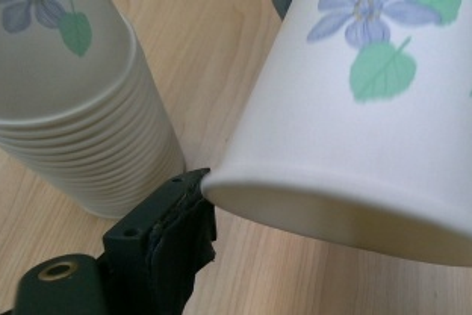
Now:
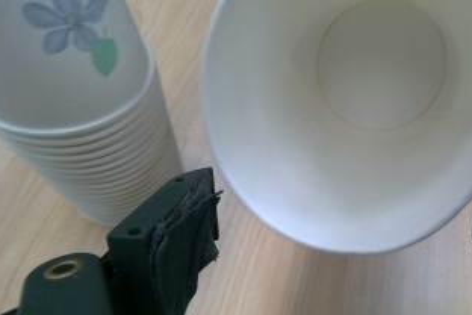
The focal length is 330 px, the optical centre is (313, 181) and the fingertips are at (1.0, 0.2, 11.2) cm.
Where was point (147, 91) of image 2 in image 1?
[131, 71]
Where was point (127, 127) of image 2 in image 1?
[113, 113]
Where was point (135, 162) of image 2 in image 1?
[128, 151]
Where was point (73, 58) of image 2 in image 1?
[39, 36]
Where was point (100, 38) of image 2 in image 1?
[68, 12]
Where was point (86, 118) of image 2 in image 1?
[67, 105]
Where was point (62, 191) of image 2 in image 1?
[59, 186]
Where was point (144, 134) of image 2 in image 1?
[134, 119]
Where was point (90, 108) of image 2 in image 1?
[68, 93]
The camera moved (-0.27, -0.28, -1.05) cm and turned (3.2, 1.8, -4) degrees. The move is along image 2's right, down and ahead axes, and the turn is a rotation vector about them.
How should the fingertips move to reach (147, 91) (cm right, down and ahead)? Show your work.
Same point in image 1: (131, 71)
Lens distortion: small
Without the rotation = (131, 71) rotated by (-3.2, -1.8, 4) degrees = (128, 77)
Parallax in x = 128 - 147 = -19 px
Pixels from centre = 128 - 313 = -185 px
Depth = (focal length * move right - pixels from centre * move ahead) / parallax = (330 * (-0.27) - (-185) * (-1.05)) / (-19) = (-89.1 - 194.25) / (-19) = -283.35 / (-19) = 14.9 cm
Right of the camera = (x - centre x) * depth / focal length = (147 - 313) * 14.9 / 330 = -7.5 cm
Down from the camera = (y - centre y) * depth / focal length = (91 - 181) * 14.9 / 330 = -4.1 cm
From the fingertips = (right, down, depth) - fingertips = (-7.5, -4.1, 14.9) - (1.0, 0.2, 11.2) = (-8.5, -4.3, 3.7) cm
Is that point where the fingertips would close? no
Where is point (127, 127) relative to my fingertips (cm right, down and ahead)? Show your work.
Same point in image 1: (113, 113)
Lens distortion: small
Without the rotation = (113, 113) rotated by (-3.2, -1.8, 4) degrees = (106, 117)
Parallax in x = 106 - 127 = -21 px
Pixels from centre = 106 - 313 = -207 px
Depth = (focal length * move right - pixels from centre * move ahead) / parallax = (330 * (-0.27) - (-207) * (-1.05)) / (-21) = (-89.1 - 217.35) / (-21) = -306.45 / (-21) = 14.6 cm
Right of the camera = (x - centre x) * depth / focal length = (127 - 313) * 14.6 / 330 = -8.2 cm
Down from the camera = (y - centre y) * depth / focal length = (127 - 181) * 14.6 / 330 = -2.4 cm
From the fingertips = (right, down, depth) - fingertips = (-8.2, -2.4, 14.6) - (1.0, 0.2, 11.2) = (-9.2, -2.6, 3.4) cm
Is that point where the fingertips would close? no
